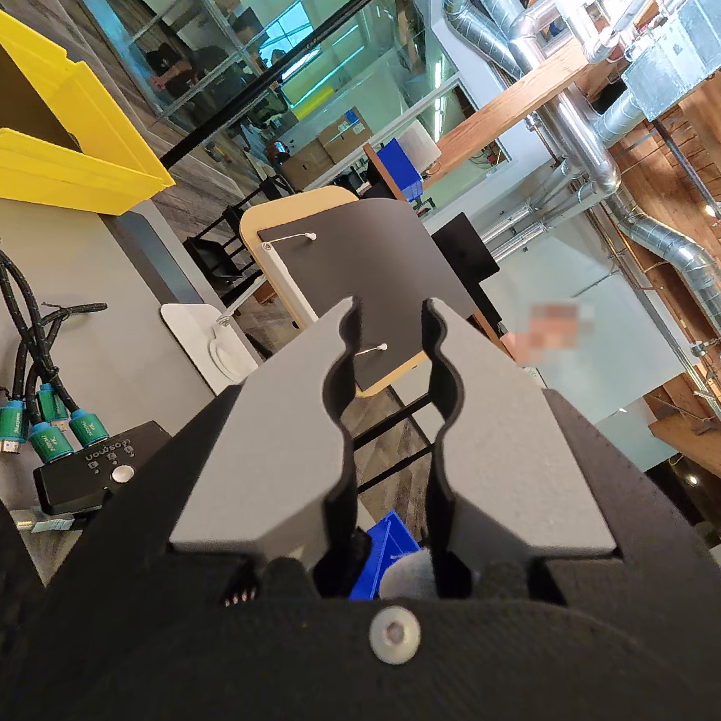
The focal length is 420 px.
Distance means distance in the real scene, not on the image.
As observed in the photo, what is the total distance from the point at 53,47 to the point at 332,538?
31.41 inches

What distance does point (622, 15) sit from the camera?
188.9 centimetres

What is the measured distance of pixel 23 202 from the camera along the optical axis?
523mm

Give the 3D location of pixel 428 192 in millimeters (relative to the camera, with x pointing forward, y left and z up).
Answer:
(4612, -809, 1902)

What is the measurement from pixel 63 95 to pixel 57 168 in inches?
10.15

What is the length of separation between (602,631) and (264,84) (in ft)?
7.010

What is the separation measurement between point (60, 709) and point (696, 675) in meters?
0.073

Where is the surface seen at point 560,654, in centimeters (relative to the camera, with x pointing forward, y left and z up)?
(4.8, -2.3, -3.3)

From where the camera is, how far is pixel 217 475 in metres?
0.077

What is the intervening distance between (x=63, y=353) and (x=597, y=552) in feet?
1.674

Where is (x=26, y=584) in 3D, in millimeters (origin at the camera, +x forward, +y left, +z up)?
(296, 210, -142)

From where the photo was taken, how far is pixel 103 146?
0.661 m

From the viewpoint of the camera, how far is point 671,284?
376.7 centimetres

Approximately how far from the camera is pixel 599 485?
0.070m

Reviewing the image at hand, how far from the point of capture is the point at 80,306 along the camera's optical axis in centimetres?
46.7

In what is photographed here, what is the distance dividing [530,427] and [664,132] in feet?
11.169

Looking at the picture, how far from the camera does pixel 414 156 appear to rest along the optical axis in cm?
174.5

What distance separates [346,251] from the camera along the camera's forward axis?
0.701 meters
